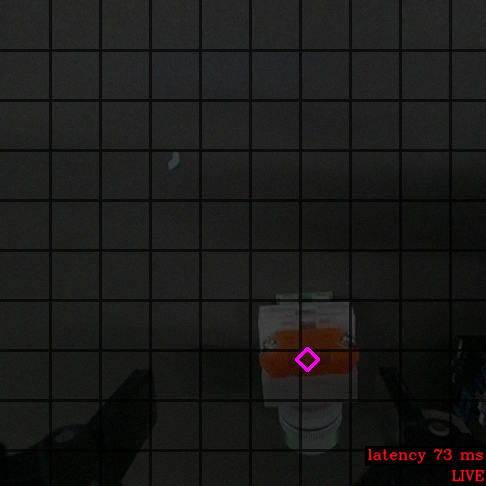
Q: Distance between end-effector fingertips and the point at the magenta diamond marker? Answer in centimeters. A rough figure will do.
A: 3cm
